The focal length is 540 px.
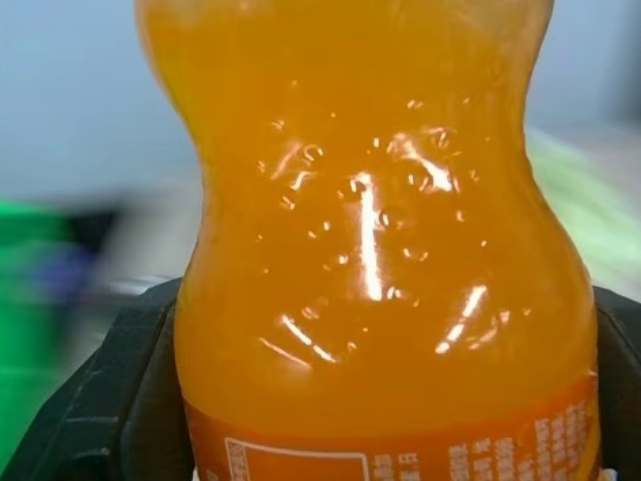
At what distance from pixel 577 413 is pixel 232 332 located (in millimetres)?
42

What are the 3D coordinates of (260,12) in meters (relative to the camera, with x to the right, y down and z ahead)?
(-0.007, -0.028, 0.067)

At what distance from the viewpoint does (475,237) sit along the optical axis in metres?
0.06

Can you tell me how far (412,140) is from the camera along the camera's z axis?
6.7 centimetres

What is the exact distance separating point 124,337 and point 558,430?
5.5 centimetres

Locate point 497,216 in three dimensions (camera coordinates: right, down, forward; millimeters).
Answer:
(22, -3, 66)

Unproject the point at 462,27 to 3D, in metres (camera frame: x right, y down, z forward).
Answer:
(0.018, -0.026, 0.067)

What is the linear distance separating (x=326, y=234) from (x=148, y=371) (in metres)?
0.03

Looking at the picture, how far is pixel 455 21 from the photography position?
67 mm

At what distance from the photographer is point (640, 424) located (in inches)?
2.43

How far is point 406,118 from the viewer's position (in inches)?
2.63

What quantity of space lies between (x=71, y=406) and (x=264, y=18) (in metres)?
0.05

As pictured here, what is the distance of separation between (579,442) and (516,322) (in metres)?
0.02

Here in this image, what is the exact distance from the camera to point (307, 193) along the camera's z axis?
0.07 meters

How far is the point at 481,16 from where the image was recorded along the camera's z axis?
6.7cm

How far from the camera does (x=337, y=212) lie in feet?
0.21

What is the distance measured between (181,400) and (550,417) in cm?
4.6

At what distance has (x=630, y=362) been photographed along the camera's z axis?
0.07 meters
